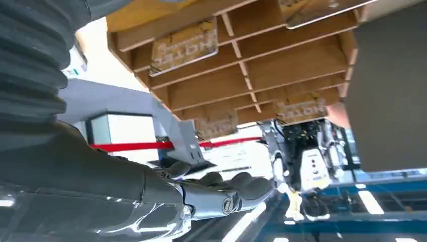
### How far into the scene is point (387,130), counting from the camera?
30.0 centimetres.

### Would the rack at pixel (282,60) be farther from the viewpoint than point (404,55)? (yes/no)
No.

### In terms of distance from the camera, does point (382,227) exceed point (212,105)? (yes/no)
Yes.

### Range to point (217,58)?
22.0 centimetres.

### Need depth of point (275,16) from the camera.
17.8 centimetres.

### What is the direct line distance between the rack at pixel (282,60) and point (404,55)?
22.9 centimetres.

